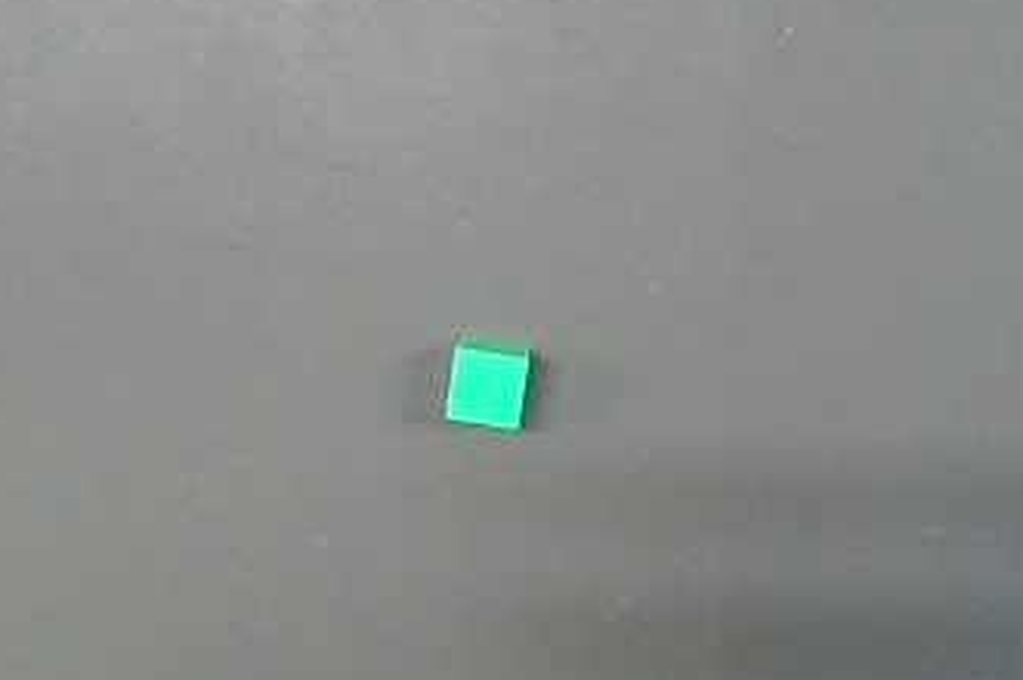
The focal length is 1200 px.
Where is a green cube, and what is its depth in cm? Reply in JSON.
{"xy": [486, 372], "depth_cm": 56.8}
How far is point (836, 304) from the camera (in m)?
0.582
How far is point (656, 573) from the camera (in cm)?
61.2
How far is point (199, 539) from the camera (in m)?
0.624
